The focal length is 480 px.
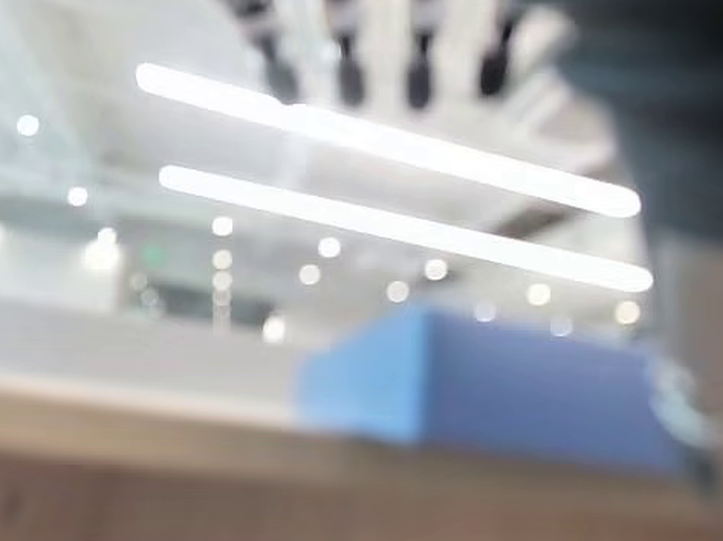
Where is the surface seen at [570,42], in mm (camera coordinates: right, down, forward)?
(28, -30, 62)

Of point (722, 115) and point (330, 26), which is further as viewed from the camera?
point (330, 26)

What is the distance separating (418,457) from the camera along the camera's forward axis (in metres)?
0.150

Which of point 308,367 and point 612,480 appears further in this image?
point 308,367

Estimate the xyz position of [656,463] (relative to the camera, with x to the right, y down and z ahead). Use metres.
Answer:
(0.102, 0.067, 0.160)

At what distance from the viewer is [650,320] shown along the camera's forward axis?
3.32 inches

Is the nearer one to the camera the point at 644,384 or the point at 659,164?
the point at 659,164

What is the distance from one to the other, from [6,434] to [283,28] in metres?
0.125

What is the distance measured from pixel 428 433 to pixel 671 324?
8.0 cm

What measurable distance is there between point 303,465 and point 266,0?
122 millimetres

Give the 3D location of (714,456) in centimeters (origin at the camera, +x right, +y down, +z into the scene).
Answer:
(8.6, 4.5, 11.2)

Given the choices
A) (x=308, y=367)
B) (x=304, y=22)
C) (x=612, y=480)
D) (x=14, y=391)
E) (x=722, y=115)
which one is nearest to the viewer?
(x=722, y=115)

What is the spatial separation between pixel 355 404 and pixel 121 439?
7.3 cm

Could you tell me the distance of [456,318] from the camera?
0.497 ft

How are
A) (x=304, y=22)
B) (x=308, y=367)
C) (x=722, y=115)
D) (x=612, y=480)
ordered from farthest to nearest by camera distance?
(x=308, y=367)
(x=612, y=480)
(x=304, y=22)
(x=722, y=115)

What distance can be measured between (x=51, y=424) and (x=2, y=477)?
0.069 m

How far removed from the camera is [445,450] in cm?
15.0

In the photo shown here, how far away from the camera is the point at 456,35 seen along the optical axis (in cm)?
18.9

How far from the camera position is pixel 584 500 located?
0.161m

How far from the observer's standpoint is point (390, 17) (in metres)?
0.137

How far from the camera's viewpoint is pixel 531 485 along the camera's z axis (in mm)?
158

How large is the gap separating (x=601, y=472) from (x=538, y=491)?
25 mm

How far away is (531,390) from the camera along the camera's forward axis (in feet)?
0.508
